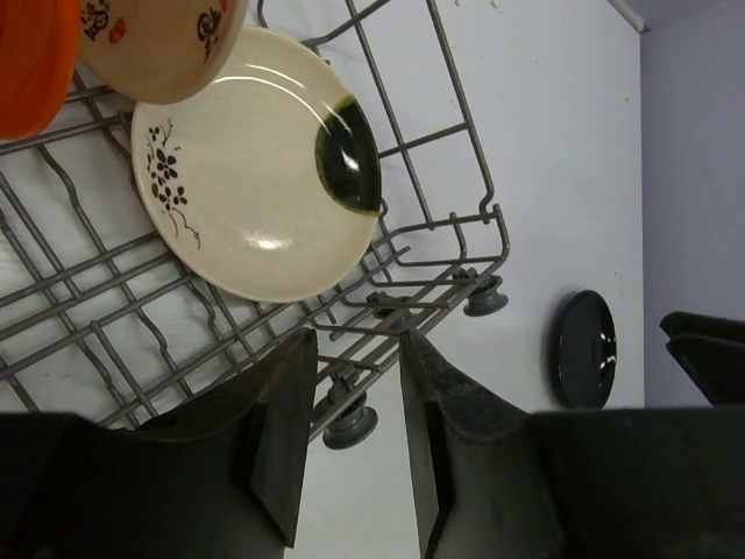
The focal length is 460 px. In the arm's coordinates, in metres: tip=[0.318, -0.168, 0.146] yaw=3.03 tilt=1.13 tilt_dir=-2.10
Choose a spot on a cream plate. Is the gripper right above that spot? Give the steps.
Cream plate: at (257, 171)
Going straight down, the gripper lands at: (206, 331)
Error right in the picture ≈ 0.022 m
Error up in the picture ≈ 0.092 m
Picture right, in the arm's axes = (cos(yaw), sin(yaw)) = (cos(3.03), sin(3.03)) = (-0.994, 0.111)
Picture up, in the arm's axes = (-sin(yaw), cos(yaw)) = (-0.111, -0.994)
Move = error right * picture right + error up * picture up = 0.022 * (-0.994, 0.111) + 0.092 * (-0.111, -0.994) = (-0.032, -0.089) m
Goal = tip + move = (0.318, -0.168) + (-0.032, -0.089) = (0.286, -0.257) m
Distance to move = sqrt((-0.032)^2 + (-0.089)^2) = 0.095 m
Lined up (within 0.02 m)? 0.095 >= 0.02, so no
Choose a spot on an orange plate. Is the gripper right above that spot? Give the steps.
Orange plate: at (40, 29)
Going straight down, the gripper lands at: (206, 331)
Error right in the picture ≈ -0.086 m
Error up in the picture ≈ 0.087 m
Picture right, in the arm's axes = (cos(yaw), sin(yaw)) = (cos(3.03), sin(3.03)) = (-0.994, 0.111)
Picture up, in the arm's axes = (-sin(yaw), cos(yaw)) = (-0.111, -0.994)
Move = error right * picture right + error up * picture up = -0.086 * (-0.994, 0.111) + 0.087 * (-0.111, -0.994) = (0.076, -0.096) m
Goal = tip + move = (0.318, -0.168) + (0.076, -0.096) = (0.394, -0.264) m
Distance to move = sqrt(0.076^2 + (-0.096)^2) = 0.122 m
Lined up (within 0.02 m)? 0.122 >= 0.02, so no
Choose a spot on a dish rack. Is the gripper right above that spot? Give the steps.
Dish rack: at (245, 332)
Going straight down, the gripper lands at: (206, 331)
Error right in the picture ≈ 0.021 m
Error up in the picture ≈ -0.001 m
Picture right, in the arm's axes = (cos(yaw), sin(yaw)) = (cos(3.03), sin(3.03)) = (-0.994, 0.111)
Picture up, in the arm's axes = (-sin(yaw), cos(yaw)) = (-0.111, -0.994)
Move = error right * picture right + error up * picture up = 0.021 * (-0.994, 0.111) + (-0.001) * (-0.111, -0.994) = (-0.021, 0.003) m
Goal = tip + move = (0.318, -0.168) + (-0.021, 0.003) = (0.297, -0.165) m
Distance to move = sqrt((-0.021)^2 + 0.003^2) = 0.021 m
Lined up (within 0.02 m)? 0.021 >= 0.02, so no
